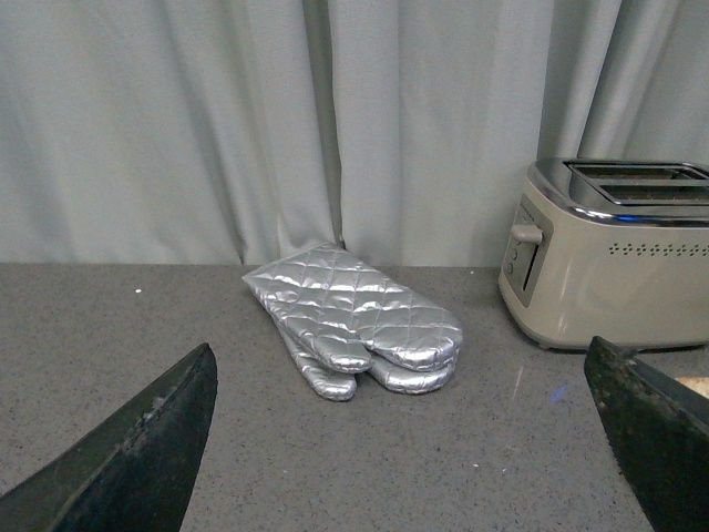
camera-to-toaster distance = 44 centimeters.
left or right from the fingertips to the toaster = Right.
